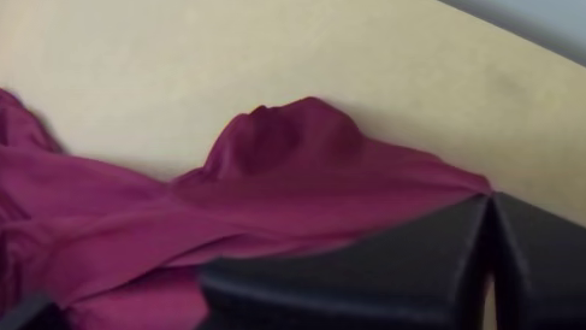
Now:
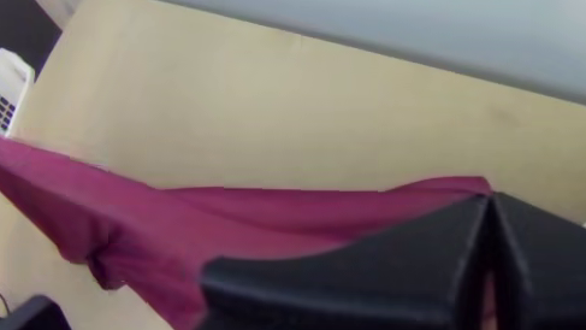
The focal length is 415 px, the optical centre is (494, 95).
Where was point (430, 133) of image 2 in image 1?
[389, 96]
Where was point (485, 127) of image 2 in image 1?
[478, 100]
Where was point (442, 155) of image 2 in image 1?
[401, 136]
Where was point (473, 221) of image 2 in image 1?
on the gripper
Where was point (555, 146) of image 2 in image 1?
[581, 149]
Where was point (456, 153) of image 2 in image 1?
[424, 136]
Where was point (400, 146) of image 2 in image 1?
[340, 110]
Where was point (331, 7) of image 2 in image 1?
out of view
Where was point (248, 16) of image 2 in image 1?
out of view
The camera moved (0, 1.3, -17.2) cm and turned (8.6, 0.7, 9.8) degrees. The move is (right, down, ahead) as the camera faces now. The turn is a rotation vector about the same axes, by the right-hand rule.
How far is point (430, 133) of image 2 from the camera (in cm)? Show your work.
In image 1: (389, 96)
Lens distortion: small
Without the rotation = (389, 96) rotated by (-8.6, -0.7, -9.8) degrees = (389, 177)
Shift in y = 177 - 133 = 44 px
Pixels from centre = 177 - 95 = 82 px
Depth = (focal length * move down - pixels from centre * move ahead) / shift = (415 * 1.3 - 82 * (-17.2)) / 44 = (539.5 - (-1410.4)) / 44 = 1949.9 / 44 = 44.3 cm
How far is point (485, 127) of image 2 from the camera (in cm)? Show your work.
In image 1: (478, 100)
Lens distortion: small
Without the rotation = (478, 100) rotated by (-8.6, -0.7, -9.8) degrees = (479, 166)
Shift in y = 166 - 127 = 39 px
Pixels from centre = 166 - 95 = 71 px
Depth = (focal length * move down - pixels from centre * move ahead) / shift = (415 * 1.3 - 71 * (-17.2)) / 39 = (539.5 - (-1221.2)) / 39 = 1760.7 / 39 = 45.1 cm
